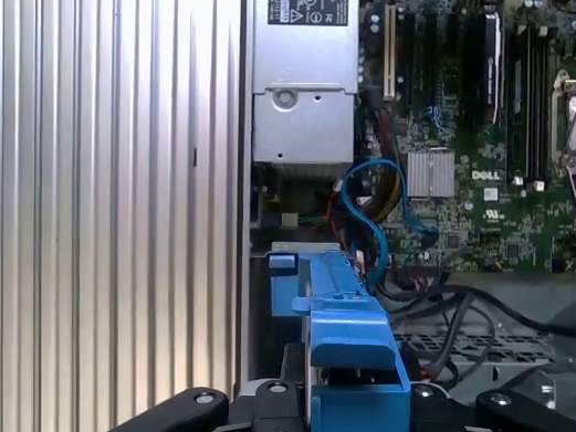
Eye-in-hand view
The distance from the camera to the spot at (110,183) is 44.7 centimeters.
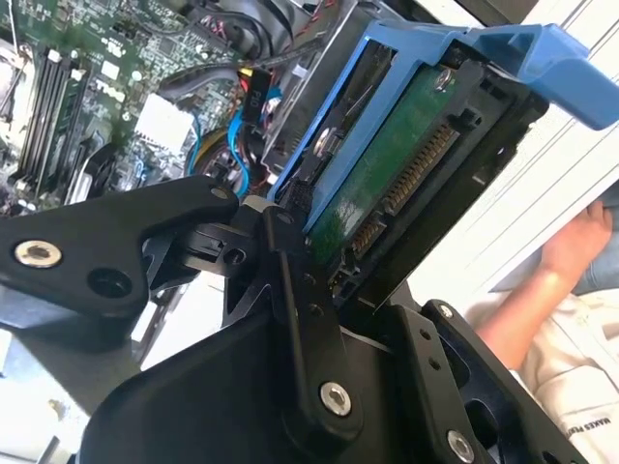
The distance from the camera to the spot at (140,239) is 7.9 centimeters.
